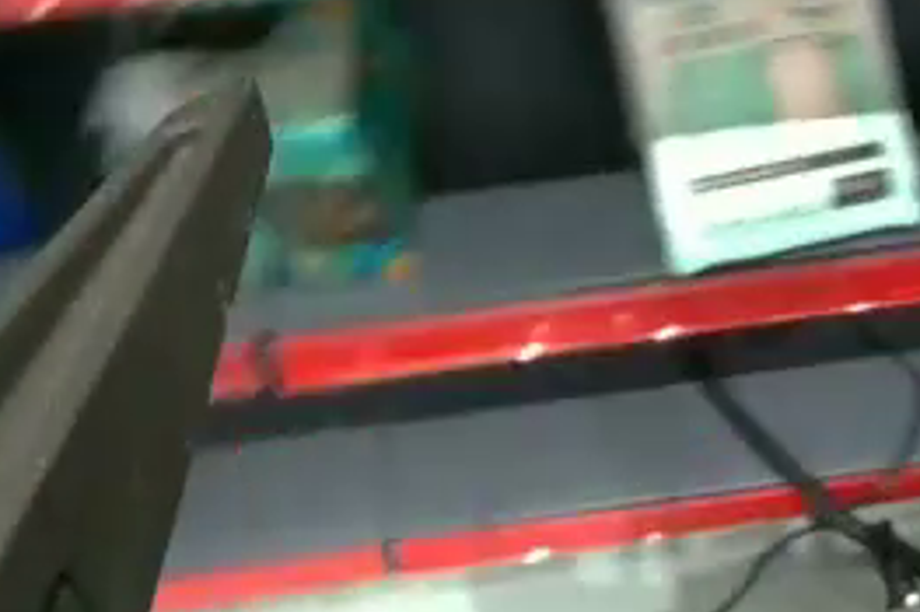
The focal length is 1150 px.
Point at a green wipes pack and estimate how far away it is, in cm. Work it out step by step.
Pixel: (746, 1)
Edge pixels: (630, 110), (889, 53)
Size in the image = √((889 - 630)² + (110 - 53)²) = 265 px
Actual size ≈ 18.1 cm
Depth = focal length · actual size / size in the image = 1150 · 18.1 / 265 = 78.5 cm
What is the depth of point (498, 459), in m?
1.112
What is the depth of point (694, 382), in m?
1.141
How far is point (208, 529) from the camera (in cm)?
109.3
